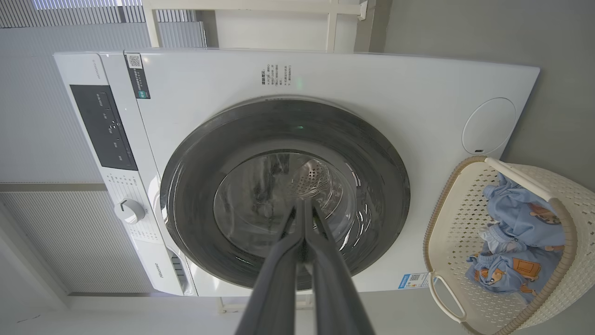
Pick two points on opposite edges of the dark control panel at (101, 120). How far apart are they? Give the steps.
True span ≈ 14.5 cm
Endpoints: (89, 85), (117, 168)
Apparent span = √((117 - 89)² + (168 - 85)²) = 88 px
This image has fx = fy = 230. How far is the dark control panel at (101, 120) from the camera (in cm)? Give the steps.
Distance from the camera = focal length × true span / apparent span = 230 × 14.5 / 88 = 37.9 cm
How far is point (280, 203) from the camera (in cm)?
50.0
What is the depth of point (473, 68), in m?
0.350
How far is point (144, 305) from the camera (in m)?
1.704
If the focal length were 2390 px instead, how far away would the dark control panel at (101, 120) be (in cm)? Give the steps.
Distance from the camera = focal length × true span / apparent span = 2390 × 14.5 / 88 = 393.8 cm
